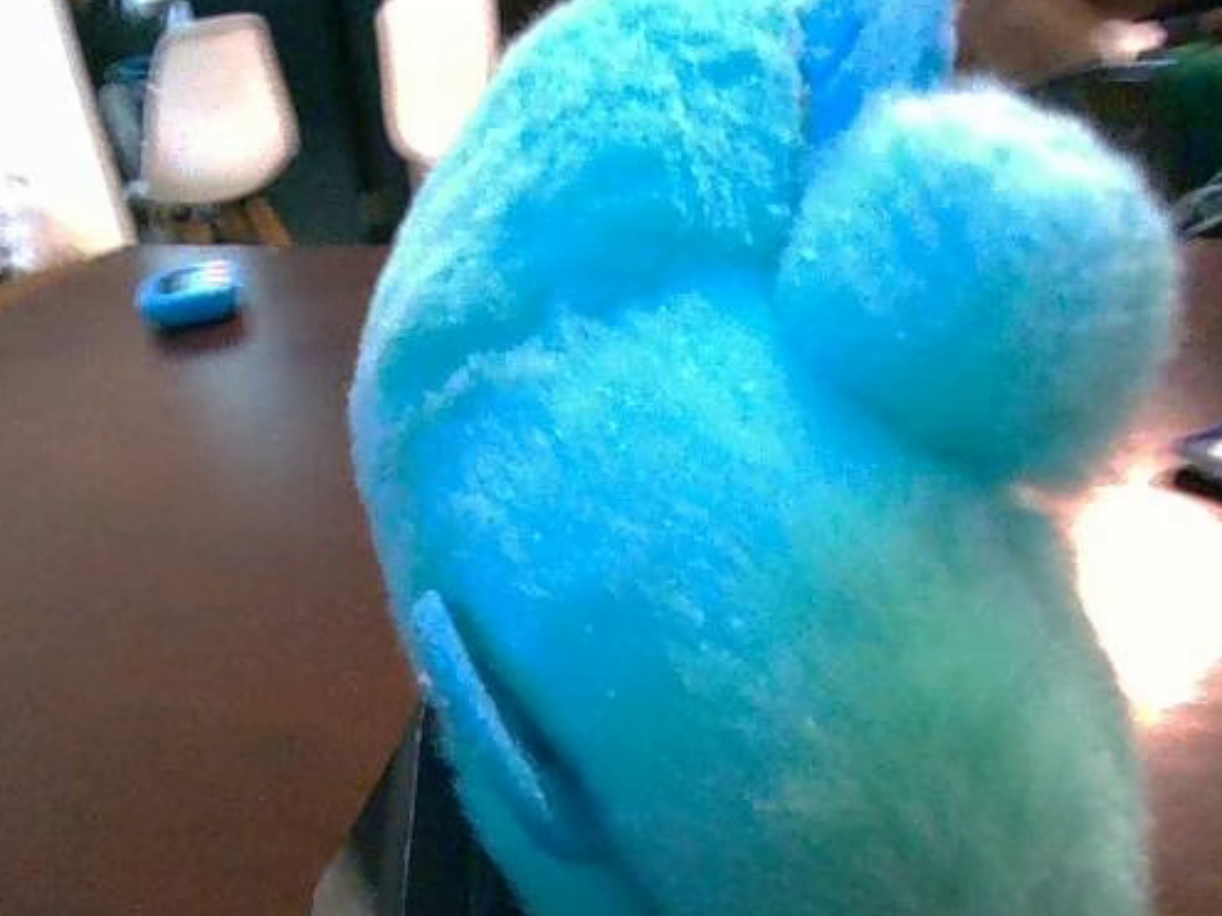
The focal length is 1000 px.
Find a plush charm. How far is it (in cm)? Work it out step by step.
Location: (754, 322)
Edge pixels: (403, 633), (1119, 426)
Span in the image = sqrt((1119 - 403)^2 + (633 - 426)^2) = 745 px
Actual span ≈ 4.5 cm
Depth = focal length * actual span / span in the image = 1000 * 4.5 / 745 = 6.0 cm
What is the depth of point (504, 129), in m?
0.073
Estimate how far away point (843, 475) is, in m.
0.058
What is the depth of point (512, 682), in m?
0.062
